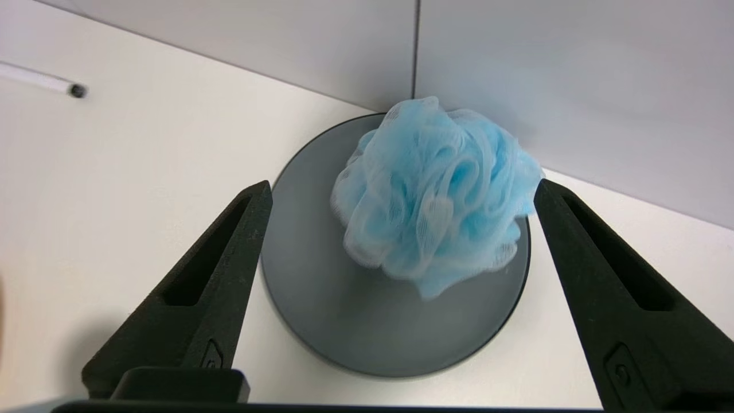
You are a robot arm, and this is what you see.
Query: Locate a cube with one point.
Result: no cube visible
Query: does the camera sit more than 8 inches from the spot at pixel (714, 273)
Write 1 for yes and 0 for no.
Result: 1
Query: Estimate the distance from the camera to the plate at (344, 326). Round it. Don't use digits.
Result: twelve inches
